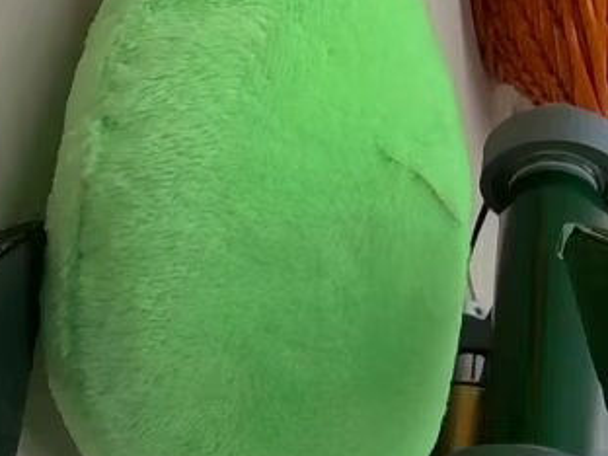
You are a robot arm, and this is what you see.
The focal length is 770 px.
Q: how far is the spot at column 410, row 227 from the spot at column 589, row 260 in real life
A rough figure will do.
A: That's roughly 24 millimeters.
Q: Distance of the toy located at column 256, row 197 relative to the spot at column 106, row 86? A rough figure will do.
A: It's about 22 millimeters.
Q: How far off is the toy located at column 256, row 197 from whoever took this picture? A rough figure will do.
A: The camera is 94 millimeters from the toy located at column 256, row 197.
